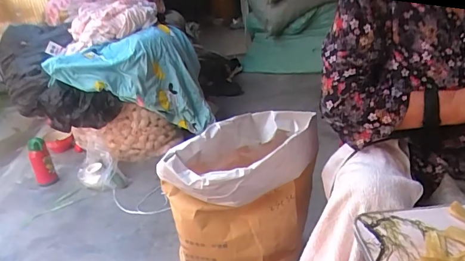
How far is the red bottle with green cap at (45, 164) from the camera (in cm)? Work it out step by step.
Edge pixels: (32, 138), (49, 184)
Real size: about 19.6 cm
Apparent size = sqrt((49 - 32)^2 + (184 - 138)^2) = 49 px
Focal length: about 390 px
Distance = focal length * real size / apparent size = 390 * 19.6 / 49 = 156.0 cm
